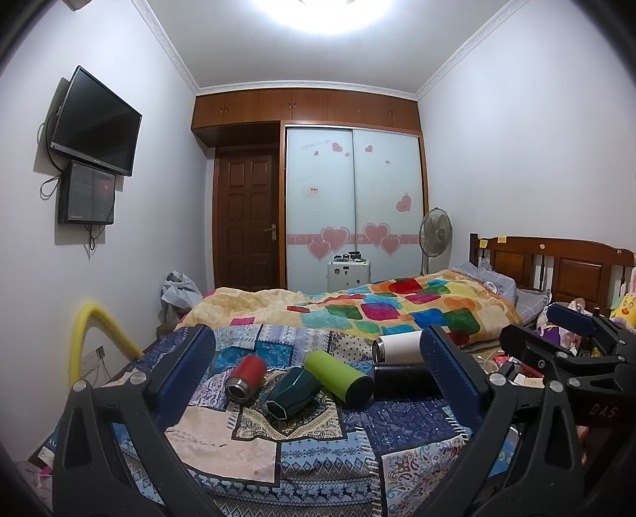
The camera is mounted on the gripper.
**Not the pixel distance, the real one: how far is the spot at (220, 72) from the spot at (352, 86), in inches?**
Around 56.9 in.

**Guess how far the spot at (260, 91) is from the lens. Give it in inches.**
86.1 in.

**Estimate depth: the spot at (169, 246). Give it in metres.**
1.914 m.

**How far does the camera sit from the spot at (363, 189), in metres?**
Depth: 2.405 m.

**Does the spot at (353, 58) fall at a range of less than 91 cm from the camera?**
no

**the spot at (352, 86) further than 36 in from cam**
yes

